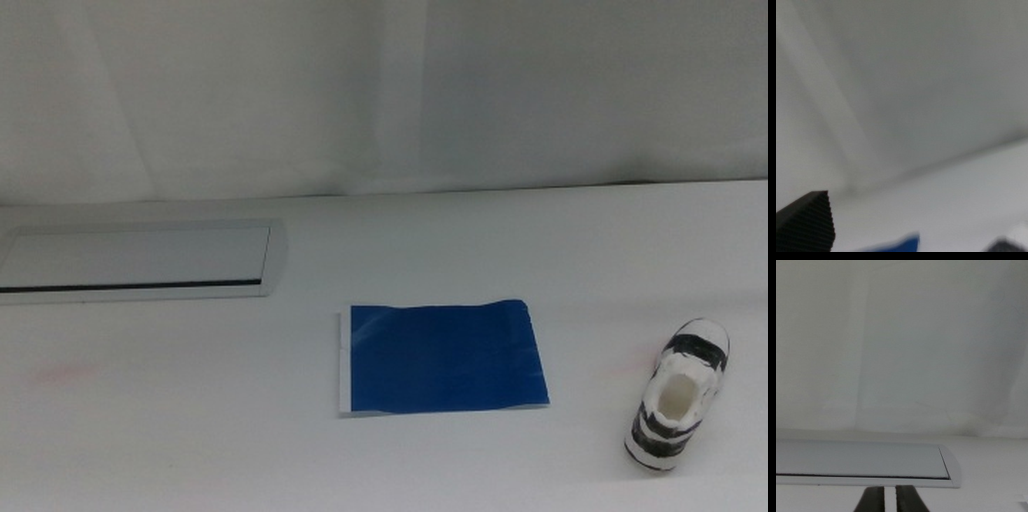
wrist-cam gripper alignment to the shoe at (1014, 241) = Right: 2 inches; down: 7 inches
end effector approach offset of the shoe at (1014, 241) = 7 inches
